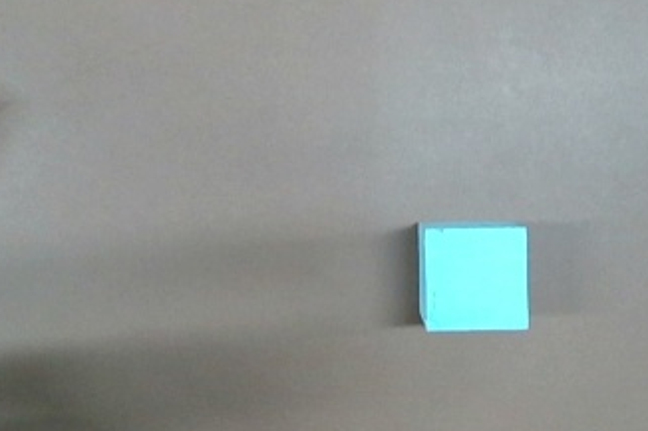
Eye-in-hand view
gripper opening for the light blue cube - 61 mm
distance from camera to the light blue cube - 438 mm
